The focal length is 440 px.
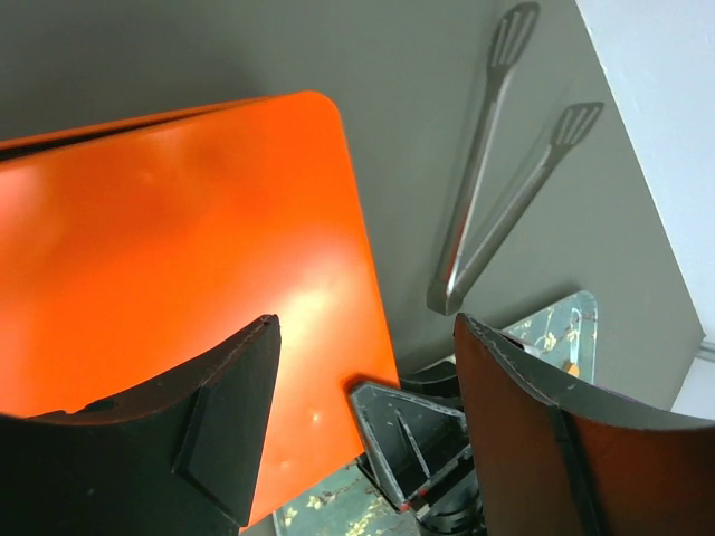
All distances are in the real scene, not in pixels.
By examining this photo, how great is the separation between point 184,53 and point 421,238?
222 millimetres

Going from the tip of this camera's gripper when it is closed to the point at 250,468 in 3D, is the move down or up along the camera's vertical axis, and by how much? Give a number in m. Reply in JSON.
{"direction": "down", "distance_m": 0.034}

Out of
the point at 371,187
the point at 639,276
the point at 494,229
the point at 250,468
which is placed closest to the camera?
the point at 250,468

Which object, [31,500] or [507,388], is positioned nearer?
[31,500]

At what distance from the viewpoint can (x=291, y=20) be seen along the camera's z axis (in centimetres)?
27.9

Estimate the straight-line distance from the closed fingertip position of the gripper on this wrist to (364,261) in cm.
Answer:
7.5

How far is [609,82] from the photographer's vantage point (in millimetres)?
499

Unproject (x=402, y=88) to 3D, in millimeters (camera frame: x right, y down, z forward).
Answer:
(31, -140, 338)

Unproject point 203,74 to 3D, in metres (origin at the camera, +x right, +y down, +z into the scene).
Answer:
(-0.094, -0.115, 0.256)

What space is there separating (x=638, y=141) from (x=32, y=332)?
63.9cm

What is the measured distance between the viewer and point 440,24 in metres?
0.347

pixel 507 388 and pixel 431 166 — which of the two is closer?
pixel 507 388

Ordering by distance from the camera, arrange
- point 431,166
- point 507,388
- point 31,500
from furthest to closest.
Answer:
point 431,166 > point 507,388 > point 31,500

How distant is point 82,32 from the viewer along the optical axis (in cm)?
22.0

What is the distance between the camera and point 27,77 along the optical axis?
0.212 meters

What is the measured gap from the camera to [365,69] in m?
0.316

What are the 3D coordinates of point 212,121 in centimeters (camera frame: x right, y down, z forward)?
(-5.8, -5.7, 16.8)

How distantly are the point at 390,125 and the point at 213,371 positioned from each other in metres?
0.281

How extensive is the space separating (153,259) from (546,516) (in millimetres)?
153

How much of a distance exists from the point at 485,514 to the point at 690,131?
562mm

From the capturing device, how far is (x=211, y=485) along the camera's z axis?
8.7cm

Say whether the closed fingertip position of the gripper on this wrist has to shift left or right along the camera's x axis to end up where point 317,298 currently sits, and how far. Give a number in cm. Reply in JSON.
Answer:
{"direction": "left", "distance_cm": 2.3}

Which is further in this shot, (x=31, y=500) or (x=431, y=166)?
(x=431, y=166)

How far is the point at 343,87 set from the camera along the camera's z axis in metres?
0.309

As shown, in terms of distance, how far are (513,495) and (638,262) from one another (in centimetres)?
65.5

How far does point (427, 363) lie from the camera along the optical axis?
1.348 ft

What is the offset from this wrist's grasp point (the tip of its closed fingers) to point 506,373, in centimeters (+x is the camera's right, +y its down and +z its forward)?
(3.0, 0.3, -5.7)
